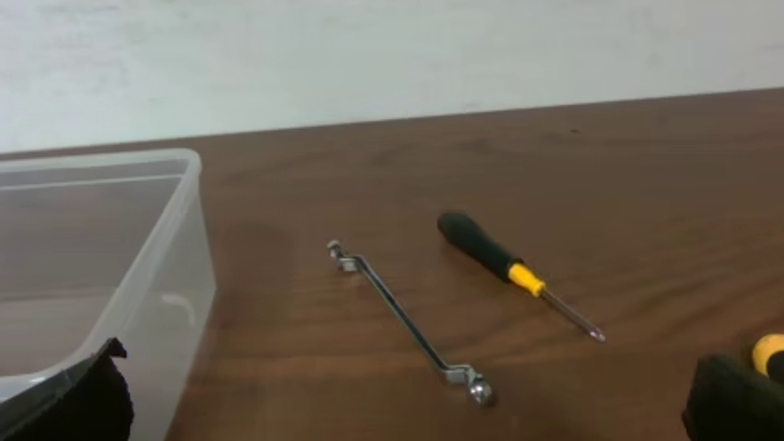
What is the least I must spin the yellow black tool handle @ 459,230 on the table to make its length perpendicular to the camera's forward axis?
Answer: 61 deg
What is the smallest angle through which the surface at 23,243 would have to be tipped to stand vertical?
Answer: 8 deg
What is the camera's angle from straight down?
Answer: 57 deg
